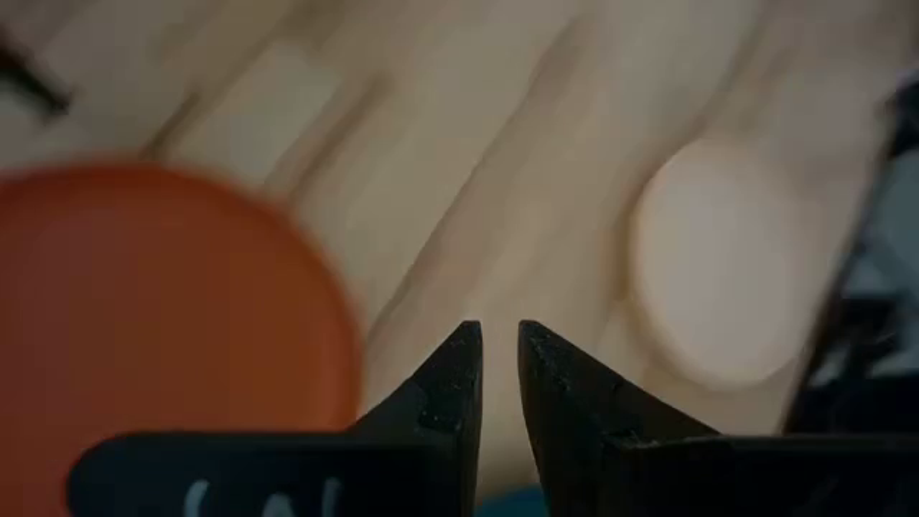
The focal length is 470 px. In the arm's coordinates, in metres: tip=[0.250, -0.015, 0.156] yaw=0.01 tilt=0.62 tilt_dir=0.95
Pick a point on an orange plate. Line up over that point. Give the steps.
Orange plate: pixel (177, 323)
Where the gripper would land: (368, 334)
Gap right in the picture ≈ -0.093 m
Gap up in the picture ≈ 0.006 m
Picture right, in the arm's axes = (cos(yaw), sin(yaw)) = (cos(0.01), sin(0.01)) = (1.000, 0.010)
Picture up, in the arm's axes = (-sin(yaw), cos(yaw)) = (-0.010, 1.000)
Move = gap right × picture right + gap up × picture up = -0.093 × (1.000, 0.010) + 0.006 × (-0.010, 1.000) = (-0.093, 0.005) m
Target = tip + move = (0.250, -0.015) + (-0.093, 0.005) = (0.157, -0.010) m
Length of the move = √((-0.093)² + 0.005²) = 0.093 m
Already lined up (within 0.02 m)? 0.093 ≥ 0.02, so no
